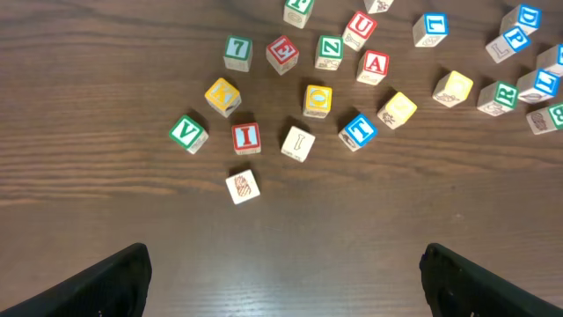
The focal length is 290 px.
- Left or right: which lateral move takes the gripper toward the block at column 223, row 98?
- left
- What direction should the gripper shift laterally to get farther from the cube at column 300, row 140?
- left
